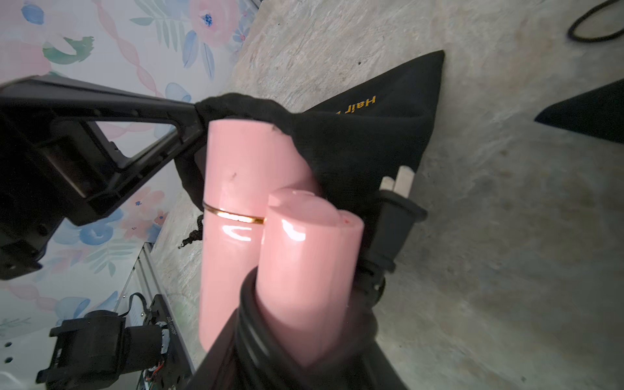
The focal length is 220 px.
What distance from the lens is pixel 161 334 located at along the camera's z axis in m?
0.407

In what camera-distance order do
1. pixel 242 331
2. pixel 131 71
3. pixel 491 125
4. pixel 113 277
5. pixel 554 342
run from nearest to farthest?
pixel 242 331 < pixel 554 342 < pixel 491 125 < pixel 131 71 < pixel 113 277

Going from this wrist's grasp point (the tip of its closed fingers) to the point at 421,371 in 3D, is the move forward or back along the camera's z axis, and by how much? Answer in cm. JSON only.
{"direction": "forward", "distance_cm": 7.9}

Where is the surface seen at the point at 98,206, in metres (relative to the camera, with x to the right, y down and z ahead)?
(-0.111, 0.006, 0.122)

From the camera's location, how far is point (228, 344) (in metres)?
0.071

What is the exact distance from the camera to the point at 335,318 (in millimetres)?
67

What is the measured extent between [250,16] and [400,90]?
633 mm

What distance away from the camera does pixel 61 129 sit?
0.357 feet

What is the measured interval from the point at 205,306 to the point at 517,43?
0.317 meters

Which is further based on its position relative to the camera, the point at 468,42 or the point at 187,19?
the point at 187,19

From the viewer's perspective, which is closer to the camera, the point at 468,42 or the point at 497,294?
the point at 497,294

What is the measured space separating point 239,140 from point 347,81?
27.6 centimetres

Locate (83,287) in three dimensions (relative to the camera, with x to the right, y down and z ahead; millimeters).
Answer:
(-584, 235, 593)

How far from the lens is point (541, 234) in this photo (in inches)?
6.17

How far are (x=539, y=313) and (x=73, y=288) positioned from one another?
34.93 inches

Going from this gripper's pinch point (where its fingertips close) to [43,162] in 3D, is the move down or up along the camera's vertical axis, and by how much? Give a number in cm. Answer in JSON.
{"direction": "up", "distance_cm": 6.5}

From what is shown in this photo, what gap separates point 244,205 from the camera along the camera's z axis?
0.092m

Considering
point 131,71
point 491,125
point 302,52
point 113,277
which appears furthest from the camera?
point 113,277

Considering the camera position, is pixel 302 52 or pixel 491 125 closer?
pixel 491 125

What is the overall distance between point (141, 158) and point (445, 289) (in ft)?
0.786

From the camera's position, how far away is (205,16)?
586mm

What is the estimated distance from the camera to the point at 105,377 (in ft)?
1.043

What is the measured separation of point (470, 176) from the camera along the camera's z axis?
193 millimetres

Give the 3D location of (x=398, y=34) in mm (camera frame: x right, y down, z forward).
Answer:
(131, -195, 284)

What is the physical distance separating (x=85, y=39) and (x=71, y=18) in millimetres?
35

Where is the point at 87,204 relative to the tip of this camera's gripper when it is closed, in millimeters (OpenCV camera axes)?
(-113, -46, 22)

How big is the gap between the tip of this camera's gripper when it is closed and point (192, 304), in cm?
39.8
